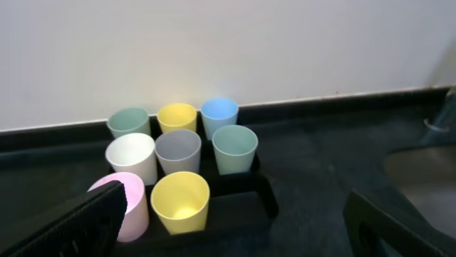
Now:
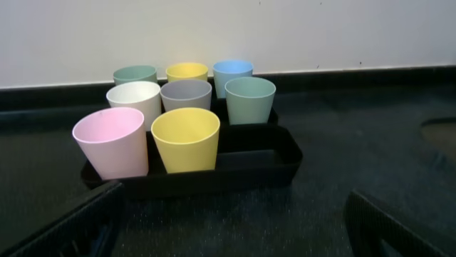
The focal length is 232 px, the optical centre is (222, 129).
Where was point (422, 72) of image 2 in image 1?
[391, 97]
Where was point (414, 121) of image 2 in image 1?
[379, 151]
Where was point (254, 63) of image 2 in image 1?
[239, 99]
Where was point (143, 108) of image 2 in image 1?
[141, 169]
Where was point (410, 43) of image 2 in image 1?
[381, 73]
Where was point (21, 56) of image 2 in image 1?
[16, 103]
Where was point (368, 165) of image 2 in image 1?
[334, 205]
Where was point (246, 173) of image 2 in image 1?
[232, 228]
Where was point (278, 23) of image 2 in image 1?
[260, 64]
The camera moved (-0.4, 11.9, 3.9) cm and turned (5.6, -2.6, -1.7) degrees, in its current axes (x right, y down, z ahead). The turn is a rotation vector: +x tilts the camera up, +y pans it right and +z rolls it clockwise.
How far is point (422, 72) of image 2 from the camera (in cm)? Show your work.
Same point in image 1: (391, 97)
Lens distortion: small
Corrected for the turn = (391, 97) rotated by (-5.6, 2.6, 1.7) degrees = (407, 124)
Parallax in y = 124 - 72 = 52 px
Pixels from centre = 124 - 129 = -5 px
Depth = (focal length * move down - pixels from centre * move ahead) / parallax = (232 * 11.9 - (-5) * 3.9) / 52 = (2760.8 - (-19.5)) / 52 = 2780.3 / 52 = 53.5 cm
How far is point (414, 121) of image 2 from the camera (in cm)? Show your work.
Same point in image 1: (379, 151)
Lens distortion: small
Corrected for the turn = (379, 151) rotated by (-5.6, 2.6, 1.7) degrees = (396, 180)
Parallax in y = 180 - 121 = 59 px
Pixels from centre = 180 - 129 = 51 px
Depth = (focal length * move down - pixels from centre * move ahead) / parallax = (232 * 11.9 - 51 * 3.9) / 59 = (2760.8 - 198.9) / 59 = 2561.9 / 59 = 43.4 cm
